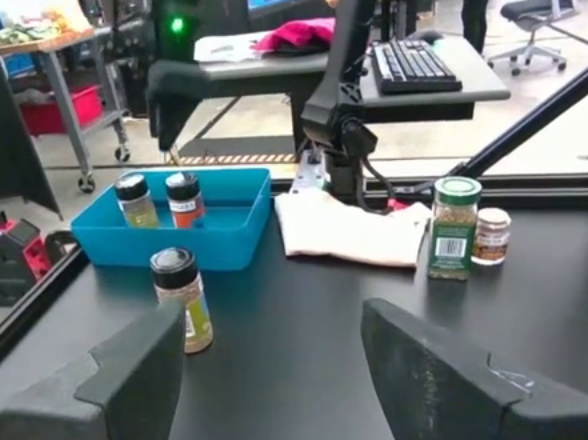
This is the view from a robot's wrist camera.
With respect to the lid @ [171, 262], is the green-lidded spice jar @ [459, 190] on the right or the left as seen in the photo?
Right
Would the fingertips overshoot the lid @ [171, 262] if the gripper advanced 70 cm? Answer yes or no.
Yes
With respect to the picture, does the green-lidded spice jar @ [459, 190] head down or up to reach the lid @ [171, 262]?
Down
